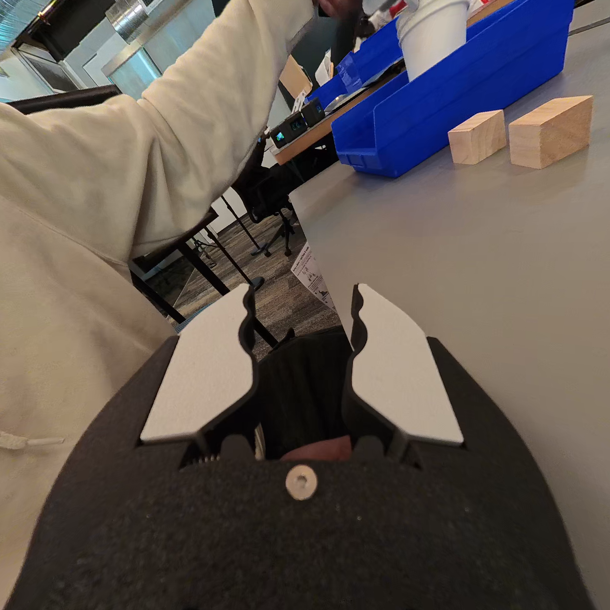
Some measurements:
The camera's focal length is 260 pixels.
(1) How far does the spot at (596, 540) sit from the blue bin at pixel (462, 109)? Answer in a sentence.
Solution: A straight line from the blue bin at pixel (462, 109) to the spot at (596, 540) would be 0.465 metres long.
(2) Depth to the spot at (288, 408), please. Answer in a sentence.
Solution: The estimated depth of the spot at (288, 408) from the camera is 0.372 metres.
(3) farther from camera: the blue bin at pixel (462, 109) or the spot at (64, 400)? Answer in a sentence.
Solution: Given the blue bin at pixel (462, 109) and the spot at (64, 400), the farther one from the lens is the blue bin at pixel (462, 109).
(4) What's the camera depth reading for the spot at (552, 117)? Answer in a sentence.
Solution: The distance from the camera to the spot at (552, 117) is 0.210 metres.
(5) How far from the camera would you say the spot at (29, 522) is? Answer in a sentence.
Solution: In camera coordinates, the spot at (29, 522) has a depth of 0.162 metres.
